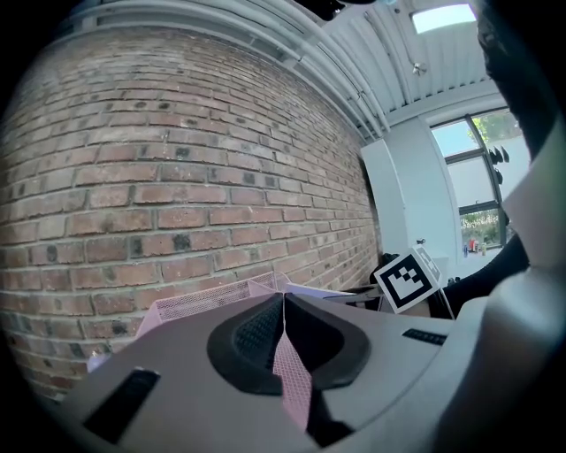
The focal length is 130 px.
what is distance of pixel column 270, row 195 to the camera
Tell me briefly.
440 mm from the camera.
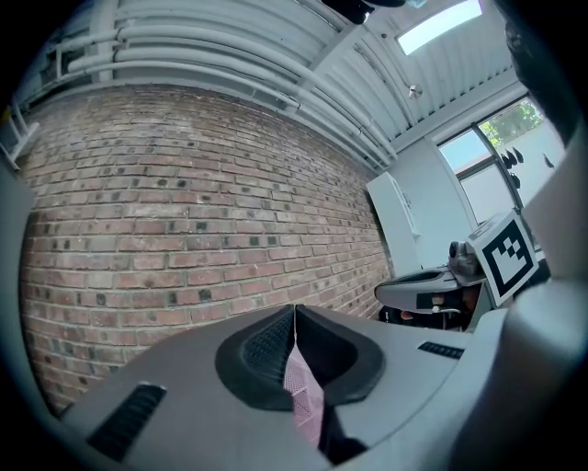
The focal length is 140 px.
what is distance of pixel column 341, row 197 to the camera
Tell me briefly.
1056 mm from the camera.
